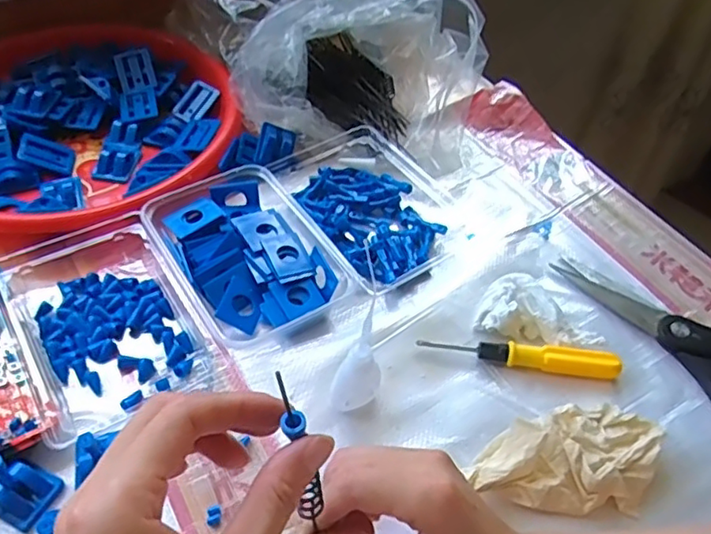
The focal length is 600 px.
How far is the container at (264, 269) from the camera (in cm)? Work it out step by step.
Edges: (203, 180), (301, 330)
Physical size across the view ≈ 14.2 cm
Size in pixels = √((301 - 203)² + (330 - 180)²) = 179 px
Distance from the camera = focal length · physical size / size in pixels = 600 · 14.2 / 179 = 47.6 cm
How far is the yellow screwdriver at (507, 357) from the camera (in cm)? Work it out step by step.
Edges: (416, 342), (622, 368)
Physical size across the view ≈ 15.0 cm
Size in pixels = √((622 - 416)² + (368 - 342)²) = 208 px
Distance from the camera = focal length · physical size / size in pixels = 600 · 15.0 / 208 = 43.3 cm
